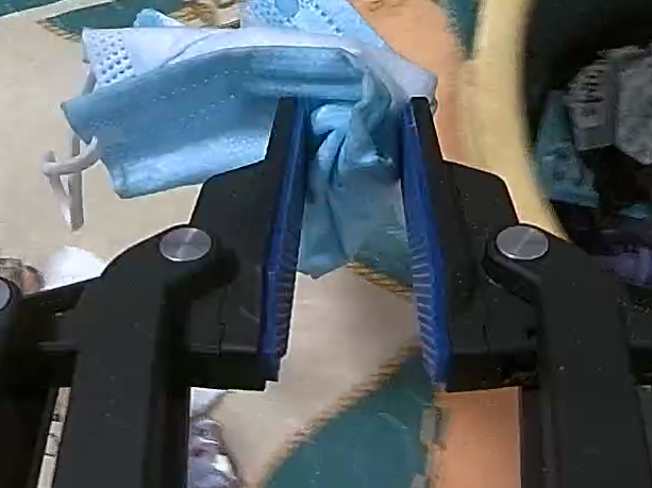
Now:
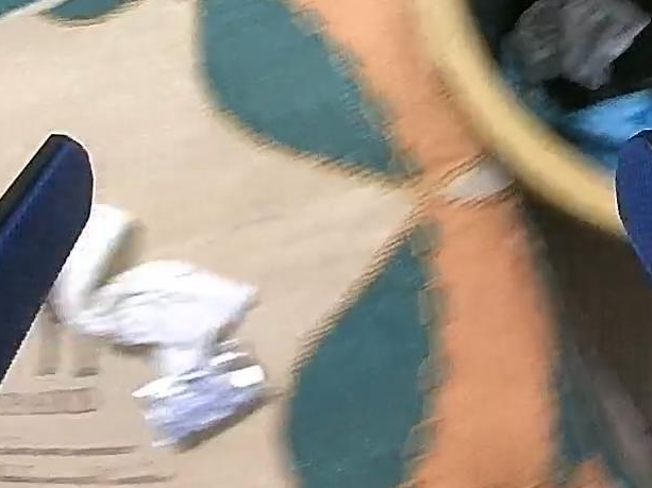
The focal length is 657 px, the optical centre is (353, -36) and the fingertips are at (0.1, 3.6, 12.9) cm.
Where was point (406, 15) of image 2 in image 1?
[453, 95]
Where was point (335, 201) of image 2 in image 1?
[341, 298]
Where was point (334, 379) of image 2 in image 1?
[310, 481]
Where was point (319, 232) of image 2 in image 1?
[318, 327]
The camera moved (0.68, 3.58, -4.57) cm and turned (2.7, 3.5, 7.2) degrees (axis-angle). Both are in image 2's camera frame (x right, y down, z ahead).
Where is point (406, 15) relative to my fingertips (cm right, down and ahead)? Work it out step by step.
Match in image 1: (453, 95)
Lens distortion: small
With the camera's turn undone = (453, 95) rotated by (-2.7, -3.5, -7.2) degrees = (431, 115)
Shift in y = 115 − 15 = 100 px
Pixels from centre = 115 − (-36) = 151 px
Depth = (focal length × move down − pixels from centre × move ahead) / shift = (657 × 3.58 − 151 × (-4.57)) / 100 = (2352.06 − (-690.07)) / 100 = 3042.13 / 100 = 30.4 cm
Right of the camera = (x − centre x) × depth / focal length = (406 − 353) × 30.4 / 657 = 2.5 cm
Down from the camera = (y − centre y) × depth / focal length = (15 − (-36)) × 30.4 / 657 = 2.4 cm
From the fingertips = (right, down, depth) − fingertips = (2.5, 2.4, 30.4) − (0.1, 3.6, 12.9) = (2.4, -1.2, 17.5) cm
Would closing now pinch that exact spot? no
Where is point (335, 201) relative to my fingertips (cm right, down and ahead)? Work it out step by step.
Match in image 1: (341, 298)
Lens distortion: too large to triangulate
Depth ≈ 26.1 cm
Right of the camera ≈ -0.8 cm
Down from the camera ≈ 9.9 cm
From the fingertips = (right, down, depth) − fingertips = (-0.8, 9.9, 26.1) − (0.1, 3.6, 12.9) = (-0.9, 6.3, 13.2) cm
Would closing now pinch that exact spot? no
